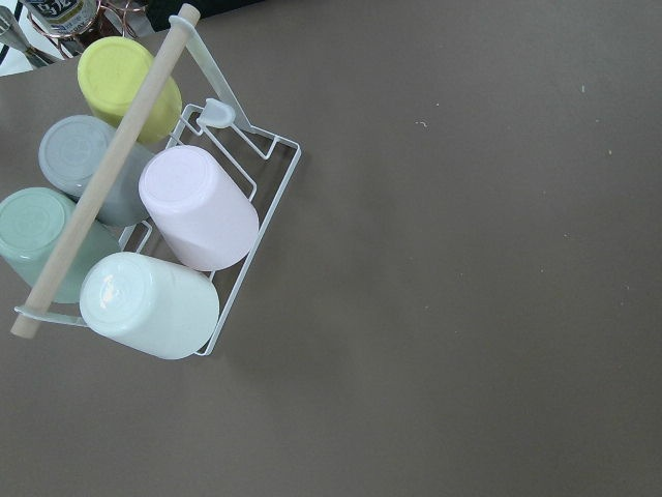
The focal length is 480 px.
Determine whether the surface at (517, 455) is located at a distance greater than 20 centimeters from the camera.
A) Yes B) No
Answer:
A
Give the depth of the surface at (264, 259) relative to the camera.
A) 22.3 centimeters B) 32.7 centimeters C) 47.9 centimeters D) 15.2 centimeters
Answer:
C
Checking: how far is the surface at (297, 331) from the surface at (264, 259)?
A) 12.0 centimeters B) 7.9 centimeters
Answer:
B
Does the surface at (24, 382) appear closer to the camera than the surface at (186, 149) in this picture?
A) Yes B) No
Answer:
B
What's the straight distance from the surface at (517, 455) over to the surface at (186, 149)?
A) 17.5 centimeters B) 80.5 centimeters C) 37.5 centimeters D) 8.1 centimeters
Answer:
C
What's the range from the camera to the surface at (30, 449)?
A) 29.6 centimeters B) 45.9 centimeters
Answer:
B
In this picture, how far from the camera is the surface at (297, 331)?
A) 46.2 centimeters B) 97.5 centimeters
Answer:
A
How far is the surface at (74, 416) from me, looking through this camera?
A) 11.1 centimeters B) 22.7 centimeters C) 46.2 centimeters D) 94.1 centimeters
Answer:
C
